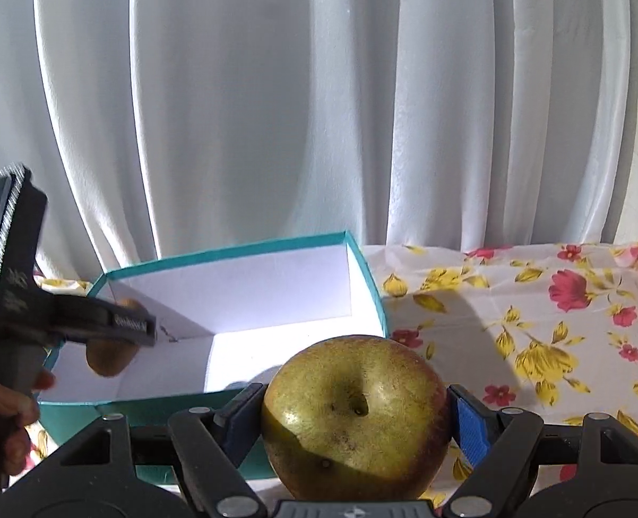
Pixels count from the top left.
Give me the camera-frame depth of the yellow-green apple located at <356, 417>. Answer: about 4.2 in
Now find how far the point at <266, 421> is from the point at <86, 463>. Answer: about 2.3 in
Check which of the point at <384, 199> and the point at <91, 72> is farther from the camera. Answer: the point at <384, 199>
